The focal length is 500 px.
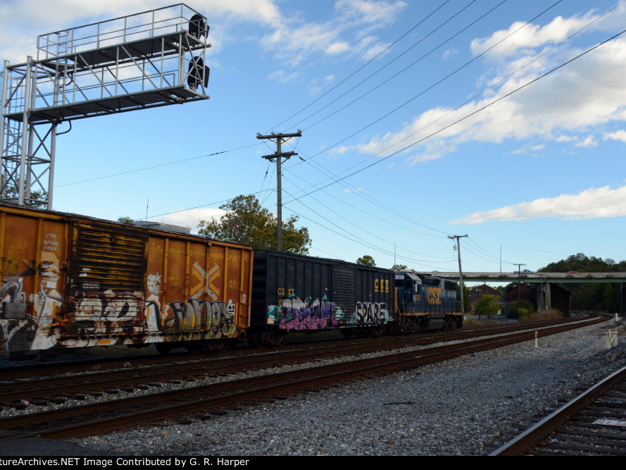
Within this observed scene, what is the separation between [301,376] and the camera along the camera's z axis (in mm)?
11619

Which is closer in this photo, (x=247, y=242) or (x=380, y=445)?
(x=380, y=445)

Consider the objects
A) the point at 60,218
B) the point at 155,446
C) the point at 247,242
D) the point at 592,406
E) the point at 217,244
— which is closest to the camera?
the point at 155,446

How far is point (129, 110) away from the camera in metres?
19.7

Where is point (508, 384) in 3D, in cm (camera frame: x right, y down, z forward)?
(445, 340, 1119)

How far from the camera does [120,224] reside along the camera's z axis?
41.6 ft

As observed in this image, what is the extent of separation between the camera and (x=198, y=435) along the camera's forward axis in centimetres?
676

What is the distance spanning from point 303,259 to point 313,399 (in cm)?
1009

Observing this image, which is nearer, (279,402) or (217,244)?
(279,402)

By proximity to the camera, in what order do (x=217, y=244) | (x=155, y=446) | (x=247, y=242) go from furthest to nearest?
1. (x=247, y=242)
2. (x=217, y=244)
3. (x=155, y=446)

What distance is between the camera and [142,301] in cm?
1291

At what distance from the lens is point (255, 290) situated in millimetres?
17588

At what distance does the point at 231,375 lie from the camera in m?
11.8

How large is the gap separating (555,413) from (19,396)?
8.63 m

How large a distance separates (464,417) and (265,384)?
4295 mm

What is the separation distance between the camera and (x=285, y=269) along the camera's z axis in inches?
721

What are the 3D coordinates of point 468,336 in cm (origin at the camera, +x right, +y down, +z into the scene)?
(804, 524, 2551)

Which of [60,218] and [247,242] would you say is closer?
[60,218]

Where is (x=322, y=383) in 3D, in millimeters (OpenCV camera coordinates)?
(219, 3240, 10881)

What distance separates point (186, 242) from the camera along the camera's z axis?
14467 millimetres

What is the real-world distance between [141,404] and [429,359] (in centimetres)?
950

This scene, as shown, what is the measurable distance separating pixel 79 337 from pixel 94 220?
267 cm

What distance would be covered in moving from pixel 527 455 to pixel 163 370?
28.4 feet
